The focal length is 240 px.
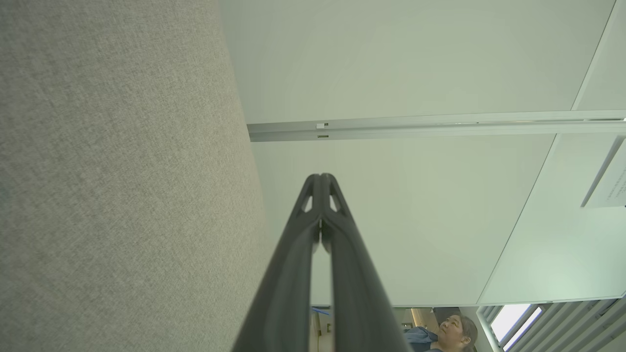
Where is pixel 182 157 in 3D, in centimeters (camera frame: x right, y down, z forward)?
(-12.1, -1.1, 21.7)

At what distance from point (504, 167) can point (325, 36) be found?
2.139 ft

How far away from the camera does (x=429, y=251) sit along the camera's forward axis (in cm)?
92.5

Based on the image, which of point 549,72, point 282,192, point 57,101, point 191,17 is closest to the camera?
point 57,101

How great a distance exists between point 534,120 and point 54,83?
0.897 meters

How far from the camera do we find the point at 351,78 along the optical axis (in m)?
0.614

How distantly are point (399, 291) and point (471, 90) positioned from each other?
87.7 cm

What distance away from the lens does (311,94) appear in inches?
25.57

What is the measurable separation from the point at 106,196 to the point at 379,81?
1.984 feet

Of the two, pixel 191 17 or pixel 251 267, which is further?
pixel 251 267

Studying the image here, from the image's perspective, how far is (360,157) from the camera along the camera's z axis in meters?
0.745

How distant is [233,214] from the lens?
1.060 feet

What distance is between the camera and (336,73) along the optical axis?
61.0 cm

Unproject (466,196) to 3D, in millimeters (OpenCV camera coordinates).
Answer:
(507, 91, 782)

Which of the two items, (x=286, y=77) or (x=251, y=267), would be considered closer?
(x=251, y=267)

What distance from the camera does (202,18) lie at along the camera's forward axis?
262 mm

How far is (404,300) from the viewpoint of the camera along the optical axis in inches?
42.86
